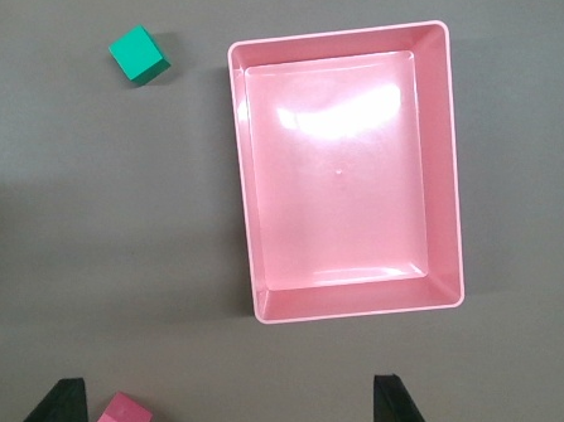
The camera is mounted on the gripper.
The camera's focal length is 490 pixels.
Which is the more faraway one, the spot at column 336, row 85 or the pink tray at pixel column 452, row 154? the spot at column 336, row 85
Quick check: how far is the spot at column 37, row 10 from the pink tray at pixel column 452, row 154? approx. 552 millimetres
Compute the depth of the spot at column 463, row 161 in camera coordinates. approx. 646 millimetres
